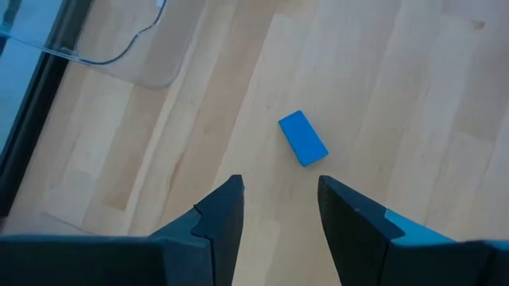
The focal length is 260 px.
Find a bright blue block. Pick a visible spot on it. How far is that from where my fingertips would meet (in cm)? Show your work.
Where the fingertips would meet: at (280, 190), depth: about 11.0 cm
Bright blue block: at (303, 148), depth: about 29.2 cm
Ahead = object depth - fingertip depth = 29.2 - 11.0 = 18.2 cm
Right of the fingertips: about 4.3 cm
Down from the fingertips: about -1.5 cm
Straight-line distance = sqrt(ahead^2 + right^2 + down^2) = sqrt(18.2^2 + 4.3^2 + (-1.5)^2) = 18.8 cm
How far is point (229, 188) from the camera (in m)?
0.092
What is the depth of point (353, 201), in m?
0.081
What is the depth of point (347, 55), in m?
0.315
